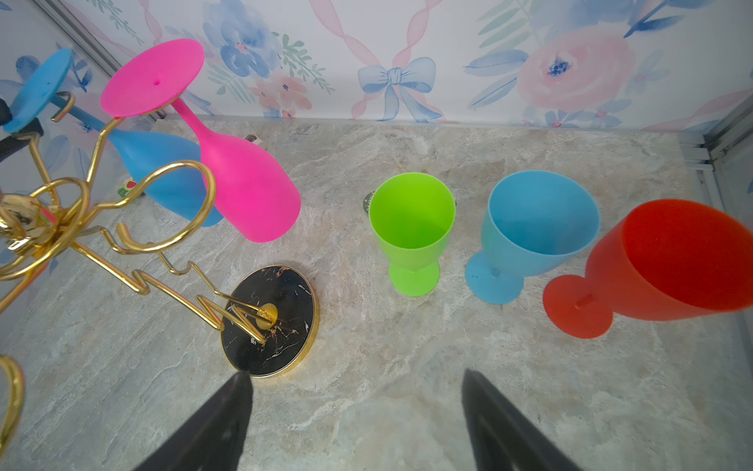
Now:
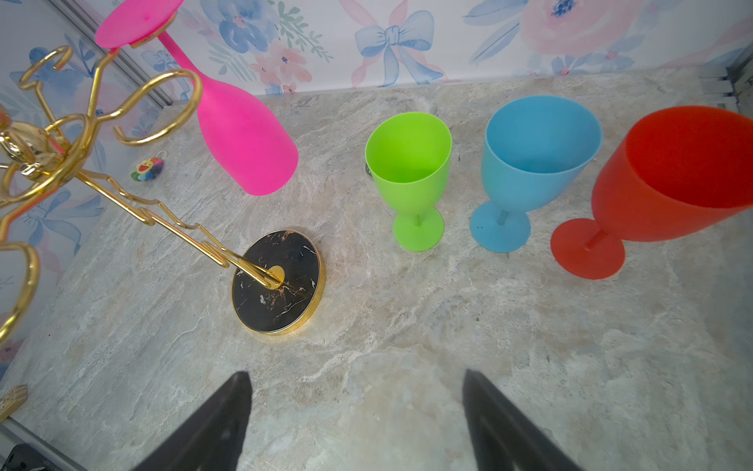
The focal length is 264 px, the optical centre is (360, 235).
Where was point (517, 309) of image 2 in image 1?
[510, 364]
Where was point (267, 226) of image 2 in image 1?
[260, 258]
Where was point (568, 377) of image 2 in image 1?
[558, 439]
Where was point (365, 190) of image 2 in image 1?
[362, 228]
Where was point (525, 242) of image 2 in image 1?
[518, 295]
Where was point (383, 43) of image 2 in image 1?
[385, 82]
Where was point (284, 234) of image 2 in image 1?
[279, 270]
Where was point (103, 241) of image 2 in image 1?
[83, 260]
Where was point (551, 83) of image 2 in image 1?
[545, 136]
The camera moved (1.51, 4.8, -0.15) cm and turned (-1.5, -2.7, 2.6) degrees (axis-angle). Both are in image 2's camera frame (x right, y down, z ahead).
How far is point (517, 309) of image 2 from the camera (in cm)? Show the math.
Same point in image 1: (510, 364)
Lens distortion: small, but non-square pixels can throw off triangulation
Estimated depth ≈ 32.6 cm
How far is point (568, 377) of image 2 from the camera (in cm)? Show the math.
Same point in image 1: (558, 439)
Lens distortion: small, but non-square pixels can throw off triangulation
Estimated depth ≈ 28.8 cm
